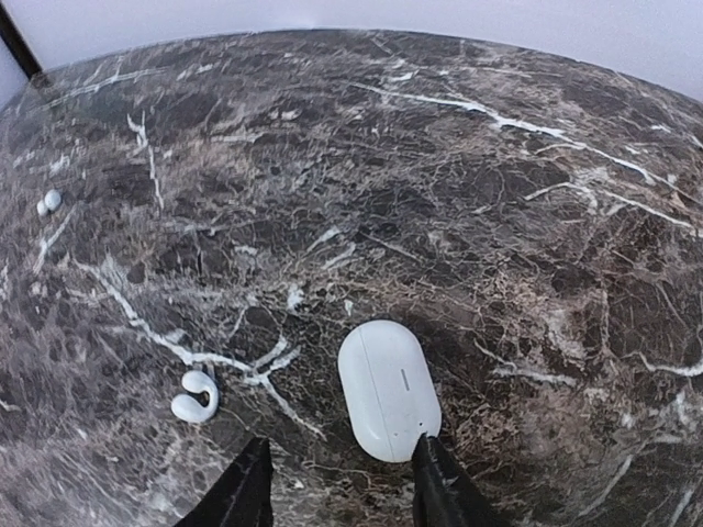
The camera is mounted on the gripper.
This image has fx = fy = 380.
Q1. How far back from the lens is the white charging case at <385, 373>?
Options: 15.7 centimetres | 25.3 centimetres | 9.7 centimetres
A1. 15.7 centimetres

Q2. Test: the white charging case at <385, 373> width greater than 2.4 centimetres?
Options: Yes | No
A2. Yes

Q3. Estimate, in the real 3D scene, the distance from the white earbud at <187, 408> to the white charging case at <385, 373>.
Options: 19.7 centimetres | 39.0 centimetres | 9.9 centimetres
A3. 9.9 centimetres

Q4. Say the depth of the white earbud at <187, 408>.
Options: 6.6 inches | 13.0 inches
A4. 6.6 inches

